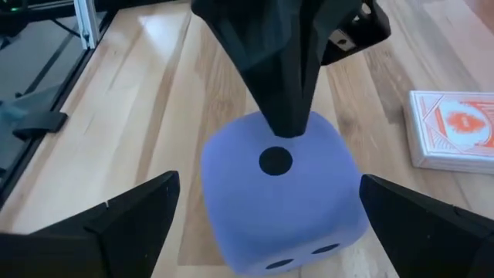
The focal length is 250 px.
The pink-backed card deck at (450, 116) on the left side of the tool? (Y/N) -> N
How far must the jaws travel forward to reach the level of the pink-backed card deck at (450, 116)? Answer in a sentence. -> Depth-wise, along the approach, the pink-backed card deck at (450, 116) lies in front of the fingers by 9.5 centimeters.
